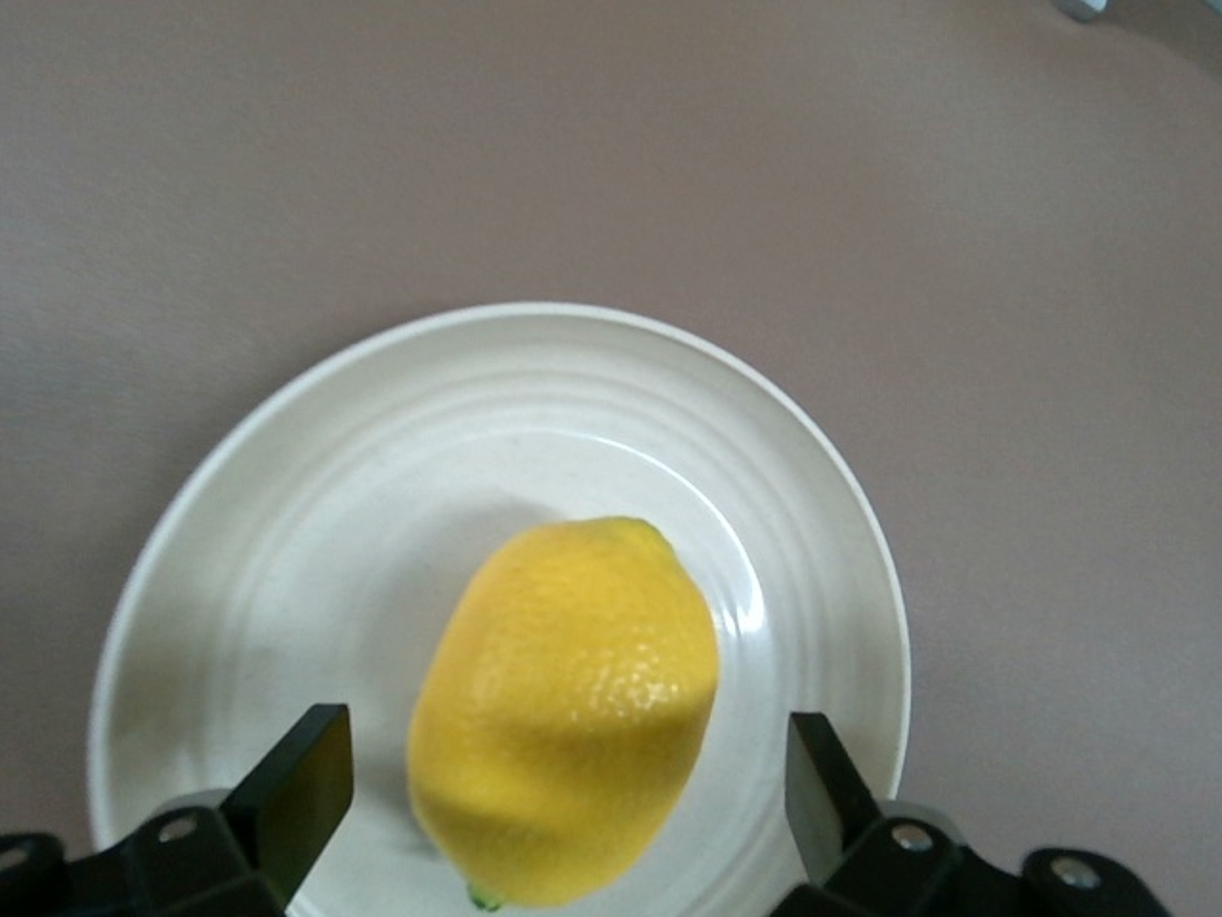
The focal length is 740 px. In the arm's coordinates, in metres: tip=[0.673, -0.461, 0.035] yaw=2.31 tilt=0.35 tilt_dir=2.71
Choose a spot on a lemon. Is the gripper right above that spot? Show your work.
Lemon: pixel (566, 702)
Where the gripper would land: (570, 746)
Offset right in the picture ≈ -0.008 m
Offset up in the picture ≈ 0.018 m
Picture right, in the arm's axes = (cos(yaw), sin(yaw)) = (cos(2.31), sin(2.31)) = (-0.674, 0.739)
Picture up, in the arm's axes = (-sin(yaw), cos(yaw)) = (-0.739, -0.674)
Move = offset right × picture right + offset up × picture up = -0.008 × (-0.674, 0.739) + 0.018 × (-0.739, -0.674) = (-0.008, -0.018) m
Goal = tip + move = (0.673, -0.461) + (-0.008, -0.018) = (0.665, -0.479) m
Length of the move = √((-0.008)² + (-0.018)²) = 0.01970 m
Lined up (within 0.02 m)? 0.01970 < 0.02, so yes
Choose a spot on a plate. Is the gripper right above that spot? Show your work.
Plate: pixel (298, 581)
Where the gripper would land: (570, 746)
Offset right in the picture ≈ -0.058 m
Offset up in the picture ≈ 0.037 m
Picture right, in the arm's axes = (cos(yaw), sin(yaw)) = (cos(2.31), sin(2.31)) = (-0.674, 0.739)
Picture up, in the arm's axes = (-sin(yaw), cos(yaw)) = (-0.739, -0.674)
Move = offset right × picture right + offset up × picture up = -0.058 × (-0.674, 0.739) + 0.037 × (-0.739, -0.674) = (0.012, -0.068) m
Goal = tip + move = (0.673, -0.461) + (0.012, -0.068) = (0.685, -0.529) m
Length of the move = √(0.012² + (-0.068)²) = 0.069 m
Lined up (within 0.02 m)? 0.069 ≥ 0.02, so no
